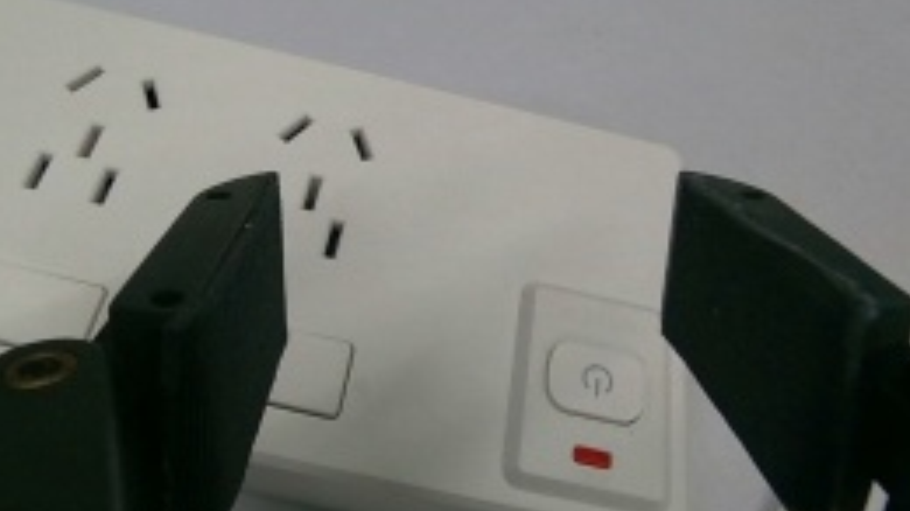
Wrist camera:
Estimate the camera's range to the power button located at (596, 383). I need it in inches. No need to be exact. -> 5
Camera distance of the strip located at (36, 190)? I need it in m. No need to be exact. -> 0.14
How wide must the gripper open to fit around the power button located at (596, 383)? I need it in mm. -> 17
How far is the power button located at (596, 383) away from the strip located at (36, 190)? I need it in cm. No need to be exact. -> 11
